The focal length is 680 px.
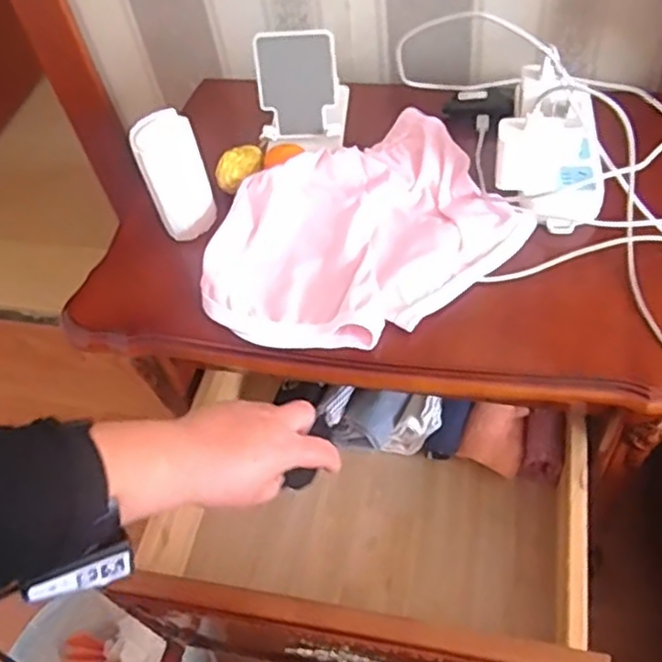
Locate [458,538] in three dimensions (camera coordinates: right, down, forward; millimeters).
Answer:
(125, 202, 659)

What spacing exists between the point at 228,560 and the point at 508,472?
0.285 m

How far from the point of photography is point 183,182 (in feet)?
2.047

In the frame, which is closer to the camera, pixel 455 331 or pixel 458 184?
pixel 455 331

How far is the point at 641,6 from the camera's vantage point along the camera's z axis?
2.204 feet

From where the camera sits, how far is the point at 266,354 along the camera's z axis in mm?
577

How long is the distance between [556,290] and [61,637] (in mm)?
711

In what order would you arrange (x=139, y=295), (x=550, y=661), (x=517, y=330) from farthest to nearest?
(x=139, y=295)
(x=517, y=330)
(x=550, y=661)

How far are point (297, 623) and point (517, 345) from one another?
27.6cm

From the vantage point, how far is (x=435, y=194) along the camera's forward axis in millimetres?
622

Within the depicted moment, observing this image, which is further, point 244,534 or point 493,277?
point 244,534

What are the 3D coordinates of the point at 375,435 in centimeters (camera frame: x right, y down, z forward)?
(4.5, 10.5, 67.5)

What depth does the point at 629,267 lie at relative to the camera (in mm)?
555

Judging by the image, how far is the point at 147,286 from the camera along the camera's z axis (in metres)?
0.624

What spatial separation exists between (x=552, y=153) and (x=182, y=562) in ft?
1.653

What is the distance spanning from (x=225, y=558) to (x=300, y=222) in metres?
0.333

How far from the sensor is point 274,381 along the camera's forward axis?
0.774 m

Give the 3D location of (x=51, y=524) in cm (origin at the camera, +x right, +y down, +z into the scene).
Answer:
(-15.5, 10.8, 38.3)

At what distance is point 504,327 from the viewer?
549 mm

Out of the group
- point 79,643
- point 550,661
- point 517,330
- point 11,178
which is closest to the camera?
point 550,661

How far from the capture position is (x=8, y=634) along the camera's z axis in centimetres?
80.8

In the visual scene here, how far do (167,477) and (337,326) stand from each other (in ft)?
0.605

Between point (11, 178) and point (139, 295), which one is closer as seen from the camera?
point (139, 295)
